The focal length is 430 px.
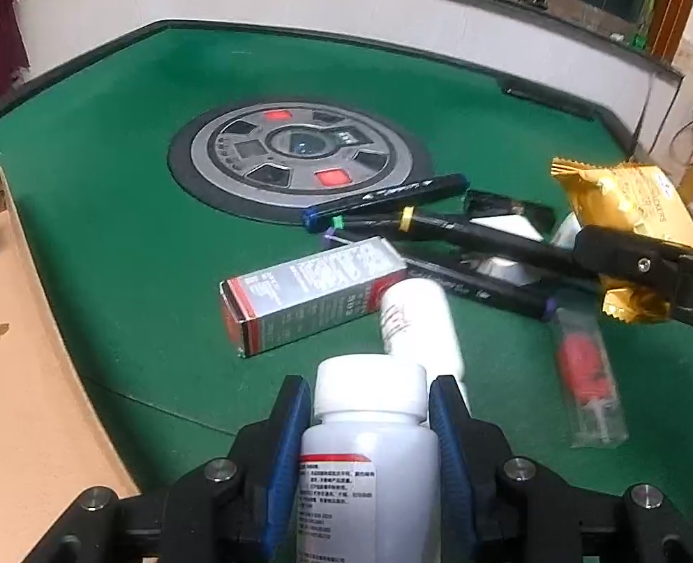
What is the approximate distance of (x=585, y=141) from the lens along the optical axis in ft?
1.63

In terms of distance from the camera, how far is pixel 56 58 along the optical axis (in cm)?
136.5

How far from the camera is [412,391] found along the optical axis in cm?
10.2

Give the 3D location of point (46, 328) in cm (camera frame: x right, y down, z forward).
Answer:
(-16.1, 2.6, 18.8)

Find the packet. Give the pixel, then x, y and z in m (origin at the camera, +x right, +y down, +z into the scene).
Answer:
(626, 216), at (0.114, -0.026, 0.147)

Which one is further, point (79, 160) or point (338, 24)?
point (338, 24)

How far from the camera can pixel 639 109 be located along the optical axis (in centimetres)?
115.8

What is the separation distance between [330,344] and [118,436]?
0.12m

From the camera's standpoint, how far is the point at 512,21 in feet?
3.60

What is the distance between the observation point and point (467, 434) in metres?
0.09

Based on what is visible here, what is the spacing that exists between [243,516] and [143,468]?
0.381 feet

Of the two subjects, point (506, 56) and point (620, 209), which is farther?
point (506, 56)

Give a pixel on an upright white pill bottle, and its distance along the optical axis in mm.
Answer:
(368, 476), 86 mm

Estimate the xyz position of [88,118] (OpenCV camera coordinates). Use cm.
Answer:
(-27.4, -16.9, 37.1)

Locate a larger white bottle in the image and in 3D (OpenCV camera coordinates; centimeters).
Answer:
(420, 314), at (3.4, 1.5, 19.7)

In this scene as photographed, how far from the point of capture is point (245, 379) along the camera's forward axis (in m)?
0.20

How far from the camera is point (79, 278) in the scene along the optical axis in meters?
0.22

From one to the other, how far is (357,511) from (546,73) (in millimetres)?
1466

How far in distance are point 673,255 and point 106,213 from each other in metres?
0.32

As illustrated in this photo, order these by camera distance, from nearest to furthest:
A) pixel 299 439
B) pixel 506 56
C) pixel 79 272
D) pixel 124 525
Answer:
pixel 124 525 < pixel 299 439 < pixel 79 272 < pixel 506 56
